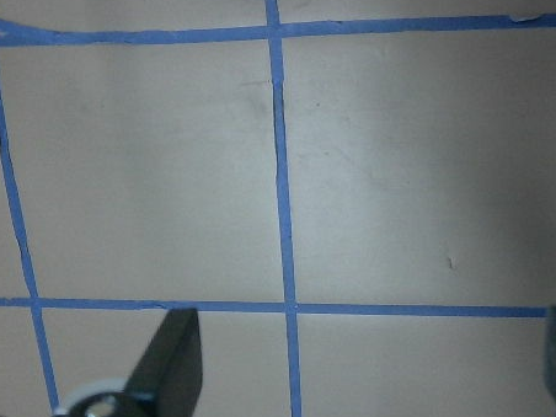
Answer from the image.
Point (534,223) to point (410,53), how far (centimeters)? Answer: about 17.0 cm
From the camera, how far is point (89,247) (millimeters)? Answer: about 529 mm
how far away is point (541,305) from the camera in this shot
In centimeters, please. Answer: about 47.2 cm
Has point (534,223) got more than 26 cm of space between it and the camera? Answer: yes
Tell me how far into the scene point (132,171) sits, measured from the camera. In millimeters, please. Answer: about 496 mm
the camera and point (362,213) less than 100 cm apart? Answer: yes
